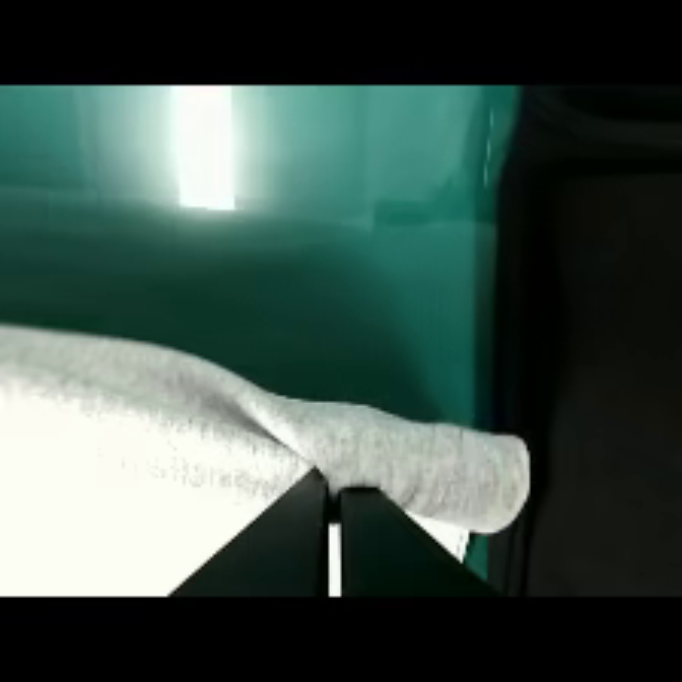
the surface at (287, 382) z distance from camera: 28 centimeters
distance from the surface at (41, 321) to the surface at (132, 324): 4 centimeters
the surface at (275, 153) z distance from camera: 25 centimeters
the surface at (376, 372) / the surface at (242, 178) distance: 9 centimeters
